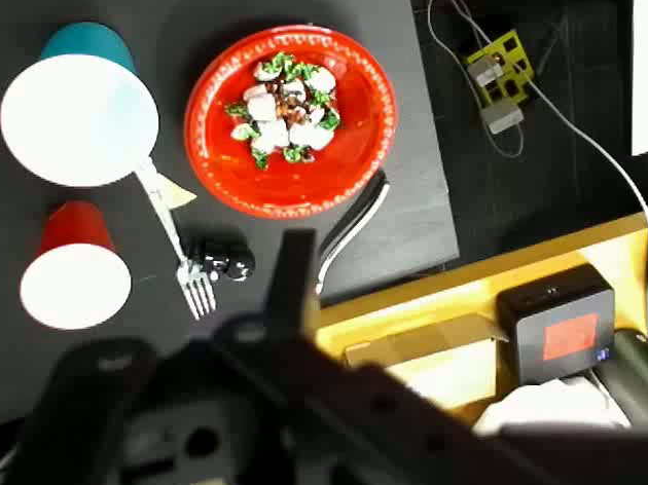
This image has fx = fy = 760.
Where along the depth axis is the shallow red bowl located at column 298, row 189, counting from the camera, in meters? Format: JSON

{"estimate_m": 0.693}

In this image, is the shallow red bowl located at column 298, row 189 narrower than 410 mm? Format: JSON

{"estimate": true}

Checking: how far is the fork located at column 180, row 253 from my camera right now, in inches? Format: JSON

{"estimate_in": 28.4}

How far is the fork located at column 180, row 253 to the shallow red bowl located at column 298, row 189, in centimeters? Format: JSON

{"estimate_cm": 13.4}

